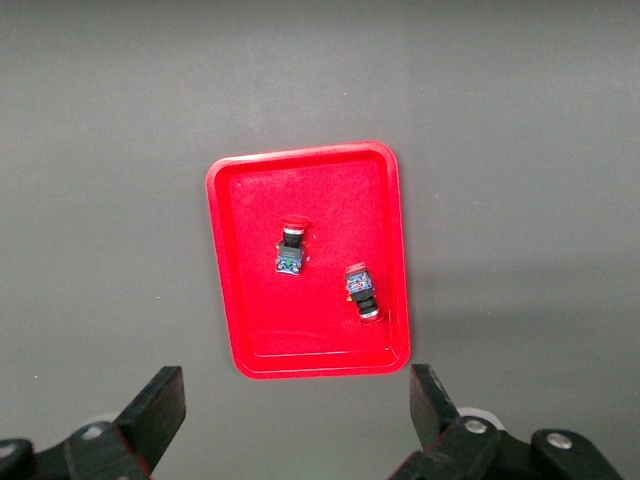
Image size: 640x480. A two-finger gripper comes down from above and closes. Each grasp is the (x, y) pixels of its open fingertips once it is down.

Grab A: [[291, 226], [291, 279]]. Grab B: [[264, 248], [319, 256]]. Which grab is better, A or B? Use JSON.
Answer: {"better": "B", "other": "finger_hits_object"}

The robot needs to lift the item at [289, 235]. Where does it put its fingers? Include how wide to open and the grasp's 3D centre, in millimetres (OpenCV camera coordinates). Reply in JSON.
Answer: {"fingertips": [[273, 242], [311, 248]], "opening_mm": 57, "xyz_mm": [-44, 1, 564]}

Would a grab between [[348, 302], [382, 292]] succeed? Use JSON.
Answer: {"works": true}

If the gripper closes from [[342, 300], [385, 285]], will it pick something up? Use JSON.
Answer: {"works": true}

